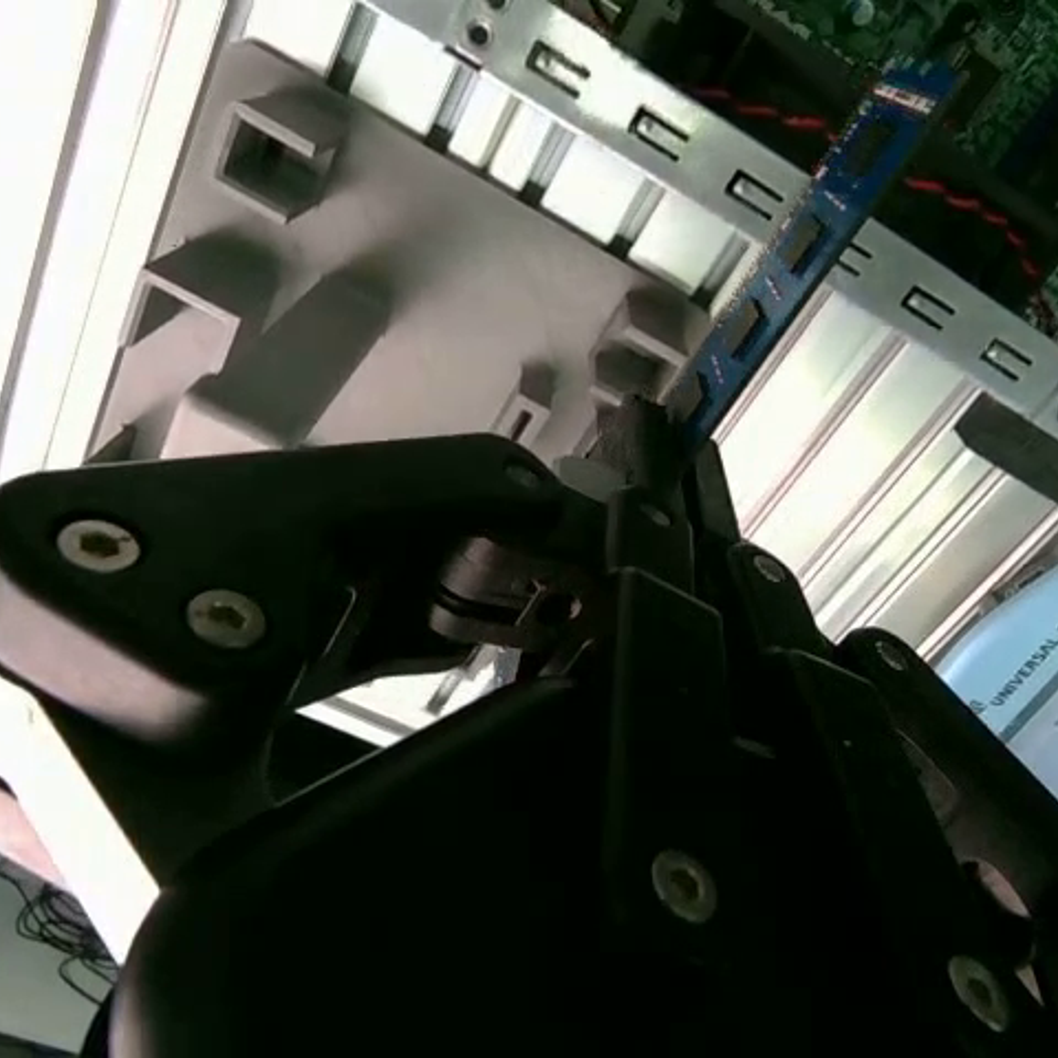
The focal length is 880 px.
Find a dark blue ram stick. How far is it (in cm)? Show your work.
Location: (900, 109)
Edges: (682, 435), (929, 65)
Size in pixels = √((929 - 682)² + (435 - 65)²) = 445 px
Actual size ≈ 6.7 cm
Depth = focal length × actual size / size in pixels = 880 × 6.7 / 445 = 13.2 cm
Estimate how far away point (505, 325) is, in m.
0.354
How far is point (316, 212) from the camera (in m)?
0.332
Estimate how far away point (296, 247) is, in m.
0.339
